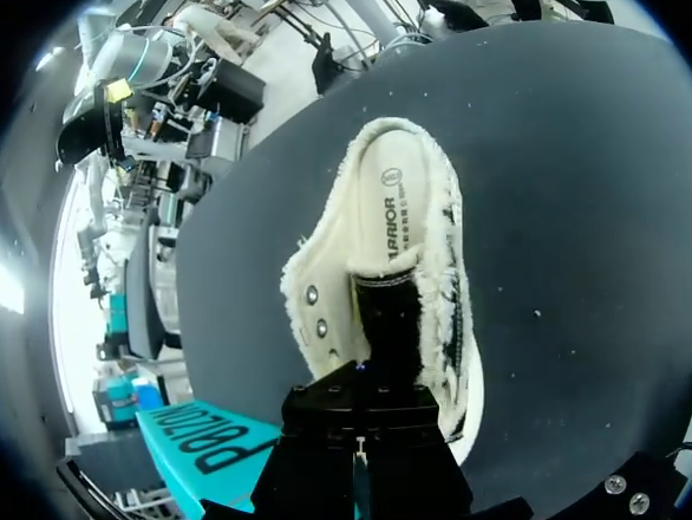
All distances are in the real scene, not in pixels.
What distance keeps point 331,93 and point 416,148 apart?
19.7 centimetres

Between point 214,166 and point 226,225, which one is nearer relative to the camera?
point 226,225

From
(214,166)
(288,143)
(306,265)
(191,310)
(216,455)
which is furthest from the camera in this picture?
(214,166)

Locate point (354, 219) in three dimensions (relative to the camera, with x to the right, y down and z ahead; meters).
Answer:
(0.005, -0.023, 0.142)

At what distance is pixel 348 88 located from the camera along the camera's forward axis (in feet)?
0.793

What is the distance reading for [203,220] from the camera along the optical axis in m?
0.414

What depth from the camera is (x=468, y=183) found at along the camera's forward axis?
16.3cm

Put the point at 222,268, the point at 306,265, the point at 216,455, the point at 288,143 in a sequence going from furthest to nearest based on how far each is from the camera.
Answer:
the point at 222,268, the point at 288,143, the point at 216,455, the point at 306,265

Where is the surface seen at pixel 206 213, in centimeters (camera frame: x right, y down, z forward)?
(-26.3, -9.1, 41.2)

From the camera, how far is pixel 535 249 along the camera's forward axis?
0.435 feet

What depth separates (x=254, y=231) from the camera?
30.3cm

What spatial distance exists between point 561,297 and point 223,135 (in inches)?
81.34

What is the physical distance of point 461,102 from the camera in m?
0.168

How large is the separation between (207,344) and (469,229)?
424 millimetres

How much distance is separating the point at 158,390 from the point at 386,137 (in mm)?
1284

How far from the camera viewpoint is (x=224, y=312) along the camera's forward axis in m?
0.333

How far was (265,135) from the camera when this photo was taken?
5.408 ft

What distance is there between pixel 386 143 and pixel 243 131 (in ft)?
6.860

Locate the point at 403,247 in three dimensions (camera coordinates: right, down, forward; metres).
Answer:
(0.030, -0.007, 0.129)

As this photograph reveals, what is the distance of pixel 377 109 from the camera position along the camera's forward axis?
0.707ft

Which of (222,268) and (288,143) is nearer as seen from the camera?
(288,143)

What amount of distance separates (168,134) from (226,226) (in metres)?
2.353

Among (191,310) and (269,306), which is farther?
(191,310)
